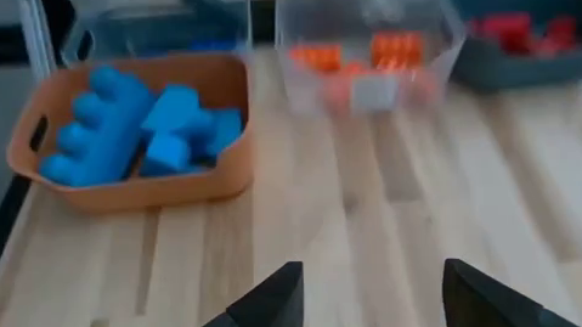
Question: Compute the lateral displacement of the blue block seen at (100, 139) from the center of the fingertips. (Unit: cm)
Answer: 22.3 cm to the left

